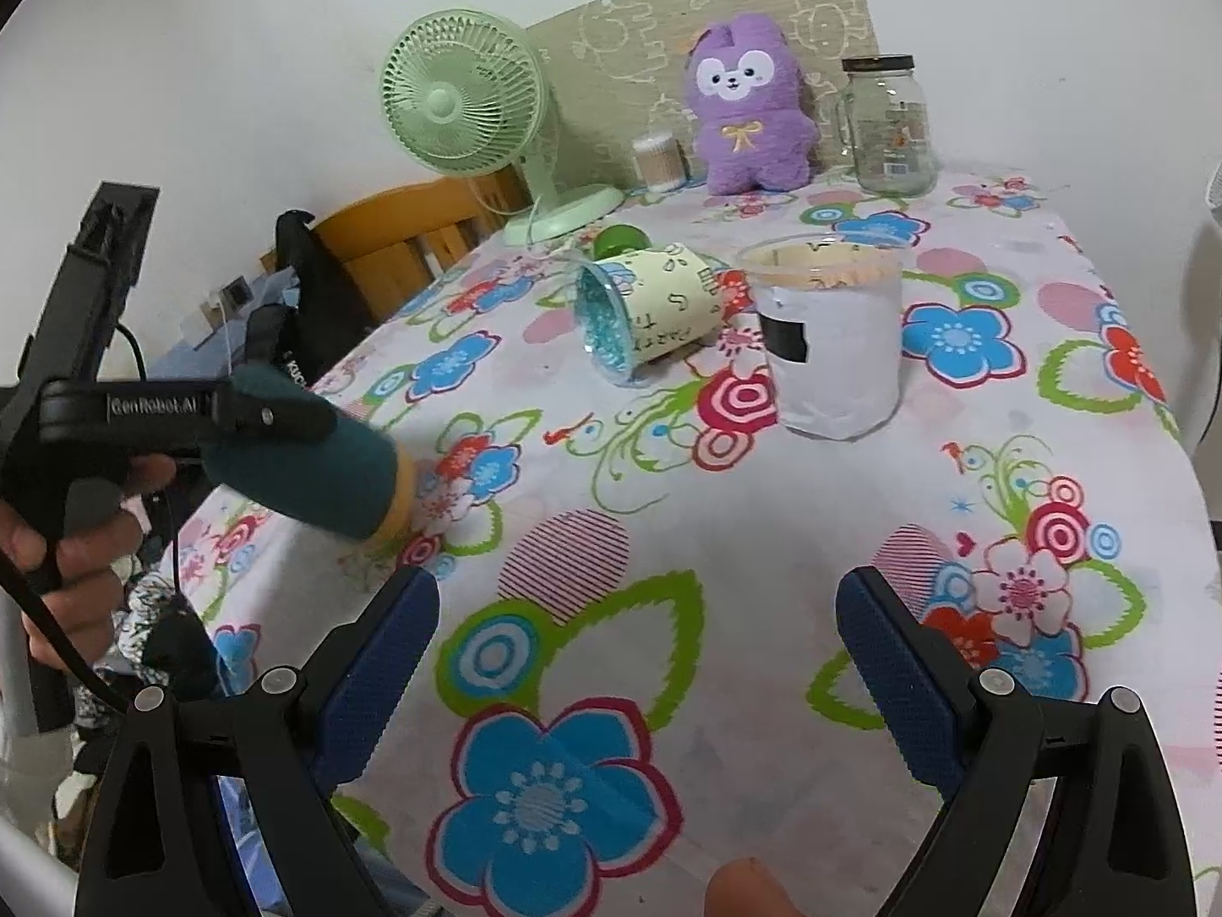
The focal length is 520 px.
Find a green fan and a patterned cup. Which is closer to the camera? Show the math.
Green fan: pixel (471, 104), depth ~ 46.9 cm
Patterned cup: pixel (648, 324), depth ~ 27.3 cm
Comparison: 27.3 < 46.9
Answer: patterned cup
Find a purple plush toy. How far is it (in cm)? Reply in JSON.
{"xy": [750, 104], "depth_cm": 46.4}
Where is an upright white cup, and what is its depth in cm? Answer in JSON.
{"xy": [834, 349], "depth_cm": 19.1}
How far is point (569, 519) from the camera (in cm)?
23.4
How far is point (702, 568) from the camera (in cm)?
19.2
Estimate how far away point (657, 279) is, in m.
0.274
